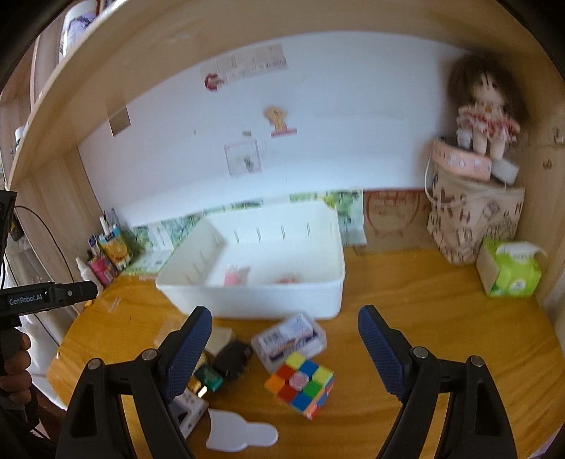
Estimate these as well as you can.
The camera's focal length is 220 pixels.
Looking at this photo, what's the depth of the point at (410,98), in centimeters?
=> 28.2 cm
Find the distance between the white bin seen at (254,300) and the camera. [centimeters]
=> 29.1 cm
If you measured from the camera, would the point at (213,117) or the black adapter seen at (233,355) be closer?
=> the black adapter seen at (233,355)
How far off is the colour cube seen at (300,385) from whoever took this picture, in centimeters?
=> 18.8 cm
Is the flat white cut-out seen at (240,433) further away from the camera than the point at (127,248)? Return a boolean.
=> false
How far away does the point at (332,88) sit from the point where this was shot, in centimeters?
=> 30.1 cm
